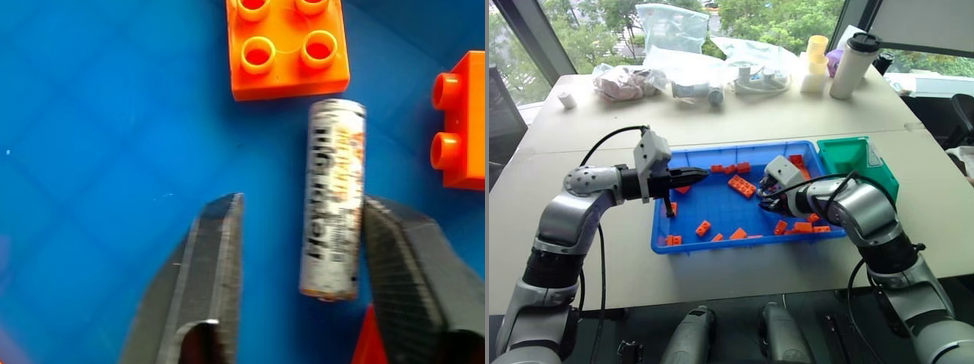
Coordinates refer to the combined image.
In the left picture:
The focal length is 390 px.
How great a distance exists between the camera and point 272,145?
0.11 metres

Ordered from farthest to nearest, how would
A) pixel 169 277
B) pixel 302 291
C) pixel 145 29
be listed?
pixel 145 29 → pixel 302 291 → pixel 169 277

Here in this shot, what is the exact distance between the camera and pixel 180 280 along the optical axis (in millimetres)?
67

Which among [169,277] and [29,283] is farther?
[29,283]

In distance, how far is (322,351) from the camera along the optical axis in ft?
0.33

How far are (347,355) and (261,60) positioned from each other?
0.08 meters

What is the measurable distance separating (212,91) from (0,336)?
9.5 cm

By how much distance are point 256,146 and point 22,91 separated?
8.0cm

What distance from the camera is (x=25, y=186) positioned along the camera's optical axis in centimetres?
12.1

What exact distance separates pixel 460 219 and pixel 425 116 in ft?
0.10

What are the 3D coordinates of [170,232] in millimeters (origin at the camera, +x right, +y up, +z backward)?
(-21, -14, -113)

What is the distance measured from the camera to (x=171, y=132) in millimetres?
119

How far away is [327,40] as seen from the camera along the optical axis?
0.332 feet

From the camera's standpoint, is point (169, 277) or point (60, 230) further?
point (60, 230)

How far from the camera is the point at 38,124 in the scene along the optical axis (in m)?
0.12

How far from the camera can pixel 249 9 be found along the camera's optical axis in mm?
107

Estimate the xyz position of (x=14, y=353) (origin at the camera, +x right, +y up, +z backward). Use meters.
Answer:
(-0.066, -0.049, -0.112)
